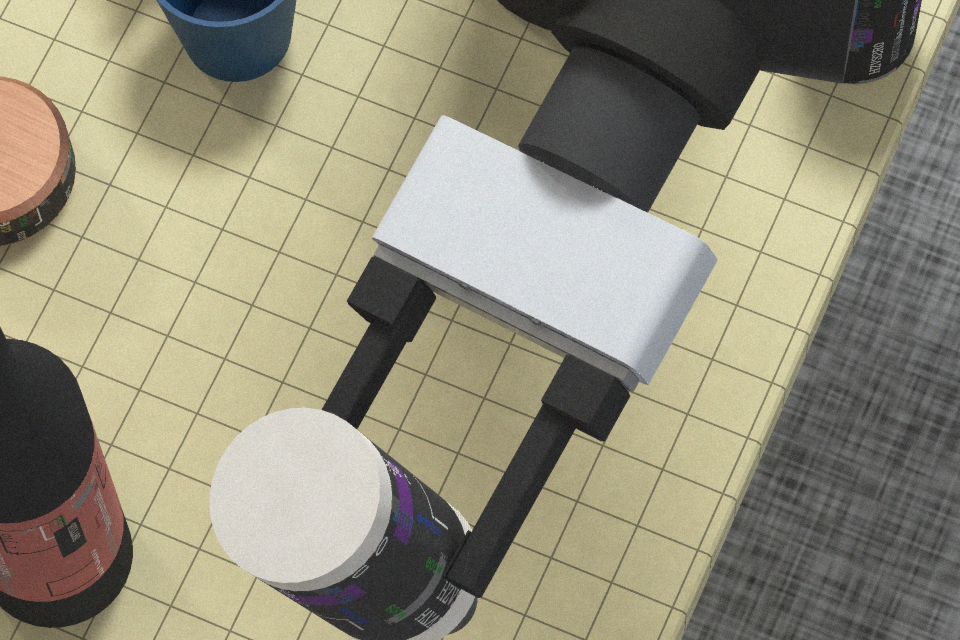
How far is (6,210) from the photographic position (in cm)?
180.3

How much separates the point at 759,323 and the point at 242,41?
300 mm

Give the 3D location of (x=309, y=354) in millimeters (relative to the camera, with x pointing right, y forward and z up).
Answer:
(-87, 1805, -18)

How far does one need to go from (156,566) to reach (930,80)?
102.4 cm

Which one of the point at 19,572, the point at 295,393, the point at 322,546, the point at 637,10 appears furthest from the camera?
the point at 295,393

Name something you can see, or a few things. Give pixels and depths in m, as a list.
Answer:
- bottle (339, 527): 1.313 m

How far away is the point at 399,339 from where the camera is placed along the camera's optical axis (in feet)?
4.698

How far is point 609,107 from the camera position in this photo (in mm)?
1405

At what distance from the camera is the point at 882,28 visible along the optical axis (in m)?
1.799

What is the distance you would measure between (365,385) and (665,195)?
444 millimetres

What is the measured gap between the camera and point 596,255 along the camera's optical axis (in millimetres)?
1402

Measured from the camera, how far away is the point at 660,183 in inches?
56.02

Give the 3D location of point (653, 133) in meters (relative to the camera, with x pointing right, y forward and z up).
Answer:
(0.069, 1.409, 0.074)

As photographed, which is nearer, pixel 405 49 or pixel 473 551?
pixel 473 551

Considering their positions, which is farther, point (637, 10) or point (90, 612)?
point (90, 612)

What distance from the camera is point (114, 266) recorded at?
1.827 meters

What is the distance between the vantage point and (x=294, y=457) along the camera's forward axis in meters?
1.326

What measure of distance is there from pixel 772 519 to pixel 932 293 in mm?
209
